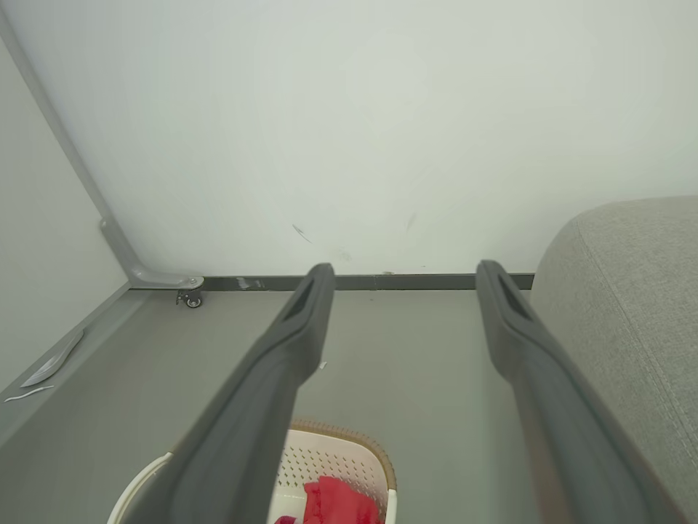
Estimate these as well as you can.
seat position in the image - (x=661, y=290)
